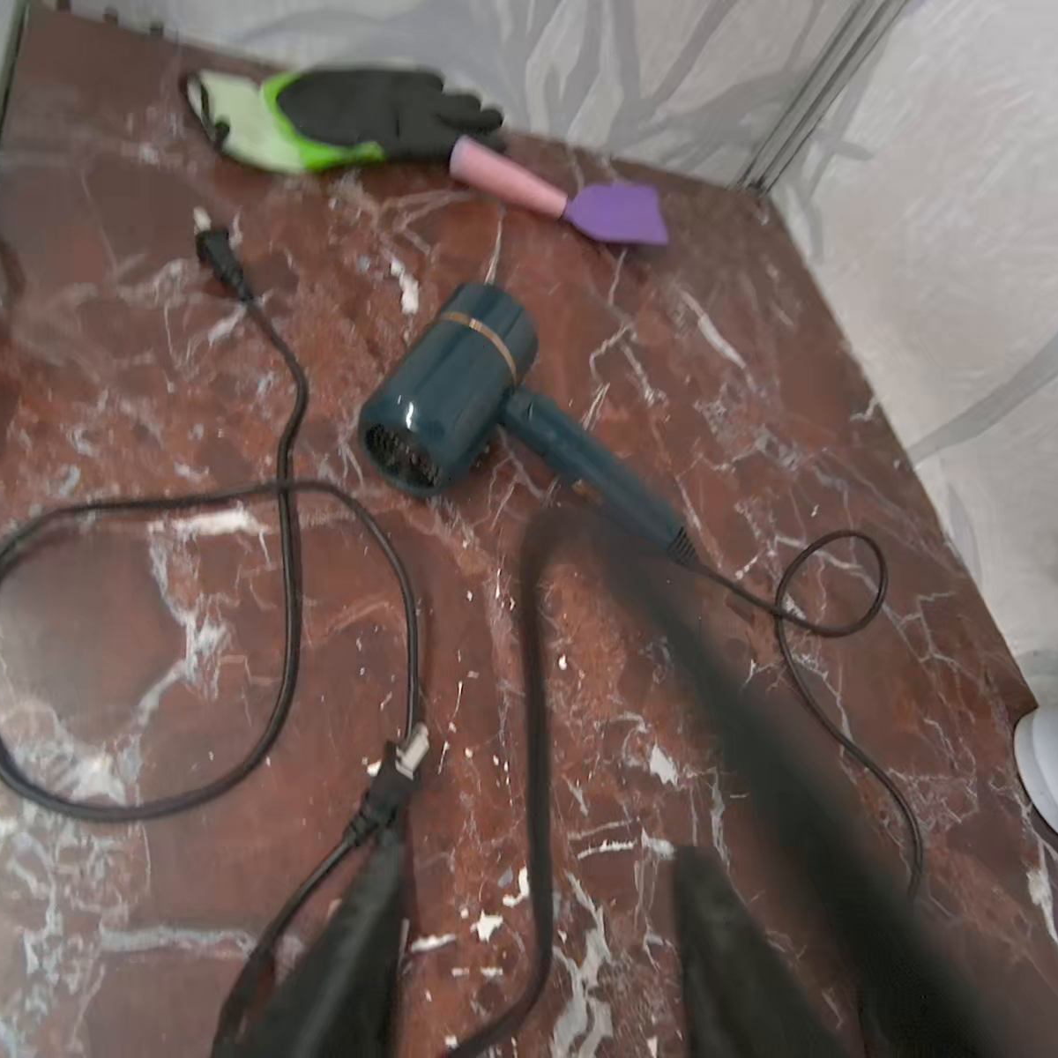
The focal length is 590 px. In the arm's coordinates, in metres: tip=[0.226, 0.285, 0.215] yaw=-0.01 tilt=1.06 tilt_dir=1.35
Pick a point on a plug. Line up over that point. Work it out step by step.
Plug: at (215, 251)
Where the gripper would land: (368, 907)
Gap right in the image ~ -0.142 m
Gap up in the image ~ 0.310 m
Image right, in the arm's axes = (cos(yaw), sin(yaw)) = (cos(-0.01), sin(-0.01)) = (1.000, -0.010)
Image up, in the arm's axes = (-sin(yaw), cos(yaw)) = (0.010, 1.000)
Move = gap right * image right + gap up * image up = -0.142 * (1.000, -0.010) + 0.310 * (0.010, 1.000) = (-0.139, 0.311) m
Goal = tip + move = (0.226, 0.285) + (-0.139, 0.311) = (0.087, 0.596) m
Length of the move = sqrt((-0.139)**2 + 0.311**2) = 0.341 m
Lined up to begin with (within 0.02 m)? 0.341 >= 0.02, so no
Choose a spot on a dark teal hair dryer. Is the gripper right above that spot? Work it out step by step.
Dark teal hair dryer: at (450, 394)
Where the gripper would land: (368, 907)
Gap right in the image ~ 0.000 m
Gap up in the image ~ 0.222 m
Image right, in the arm's axes = (cos(yaw), sin(yaw)) = (cos(-0.01), sin(-0.01)) = (1.000, -0.010)
Image up, in the arm's axes = (-sin(yaw), cos(yaw)) = (0.010, 1.000)
Move = gap right * image right + gap up * image up = 0.000 * (1.000, -0.010) + 0.222 * (0.010, 1.000) = (0.002, 0.222) m
Goal = tip + move = (0.226, 0.285) + (0.002, 0.222) = (0.228, 0.507) m
Length of the move = sqrt(0.002**2 + 0.222**2) = 0.222 m
Lined up (within 0.02 m)? 0.222 >= 0.02, so no
